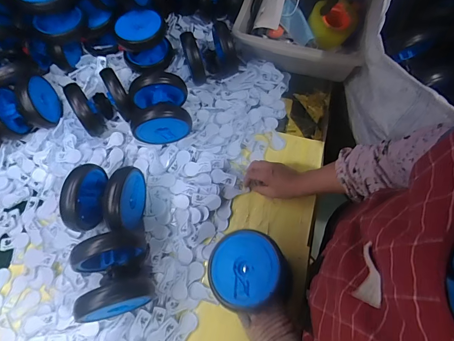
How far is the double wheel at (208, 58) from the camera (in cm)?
80.3
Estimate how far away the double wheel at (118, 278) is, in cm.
57.5
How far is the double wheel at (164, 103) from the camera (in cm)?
72.3
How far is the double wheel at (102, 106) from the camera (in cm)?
74.8
